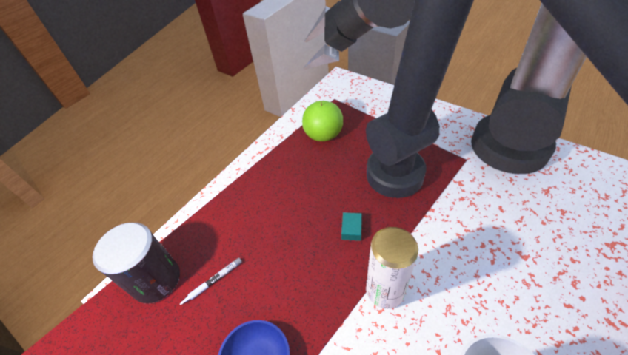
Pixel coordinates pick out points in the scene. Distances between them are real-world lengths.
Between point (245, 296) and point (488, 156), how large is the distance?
47.2cm

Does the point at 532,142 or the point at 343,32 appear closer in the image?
the point at 532,142

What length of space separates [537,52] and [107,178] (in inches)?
82.92

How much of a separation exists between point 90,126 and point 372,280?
2444mm

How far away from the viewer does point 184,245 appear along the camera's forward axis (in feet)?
1.861

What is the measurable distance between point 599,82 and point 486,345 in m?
2.580

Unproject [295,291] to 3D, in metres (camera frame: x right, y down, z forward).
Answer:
(-0.027, 0.166, 0.504)

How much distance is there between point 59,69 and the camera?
7.534 feet

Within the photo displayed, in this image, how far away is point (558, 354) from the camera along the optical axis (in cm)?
43.0

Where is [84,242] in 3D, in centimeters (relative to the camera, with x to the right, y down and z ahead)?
(-112.2, 32.1, 170.1)

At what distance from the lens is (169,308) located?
1.644 ft

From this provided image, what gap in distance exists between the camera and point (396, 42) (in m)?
2.053

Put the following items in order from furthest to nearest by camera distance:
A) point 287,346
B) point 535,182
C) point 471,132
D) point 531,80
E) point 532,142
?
point 471,132 > point 535,182 > point 532,142 > point 531,80 > point 287,346

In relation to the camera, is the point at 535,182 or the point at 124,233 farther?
the point at 535,182

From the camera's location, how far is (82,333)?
487 mm

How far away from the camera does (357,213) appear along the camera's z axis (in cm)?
56.0

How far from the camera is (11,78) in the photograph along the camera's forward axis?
2112mm
